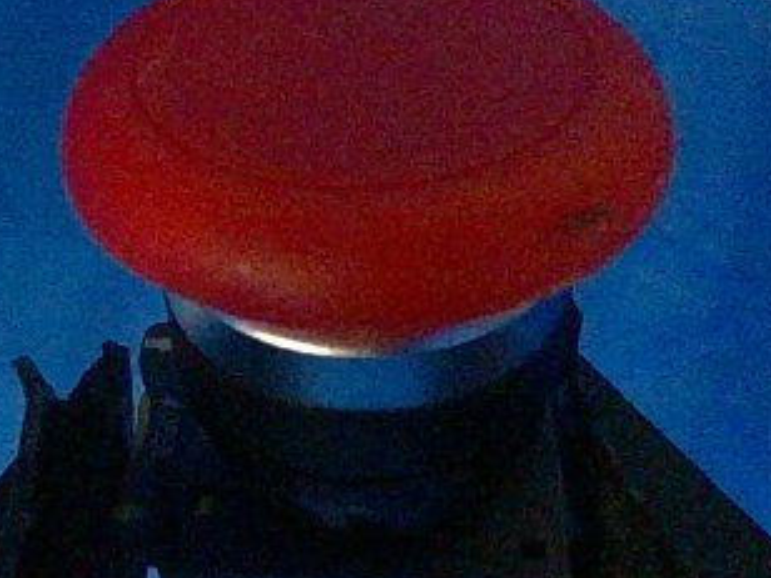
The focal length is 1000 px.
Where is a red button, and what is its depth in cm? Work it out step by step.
Position in the image: (366, 133)
Edges: (61, 147), (674, 147)
Size in the image = 674 - 61 = 613 px
Physical size ≈ 4.2 cm
Depth = focal length · physical size / size in the image = 1000 · 4.2 / 613 = 6.9 cm
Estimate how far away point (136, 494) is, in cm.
7.5
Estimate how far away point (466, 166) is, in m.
0.062
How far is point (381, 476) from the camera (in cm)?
7.2
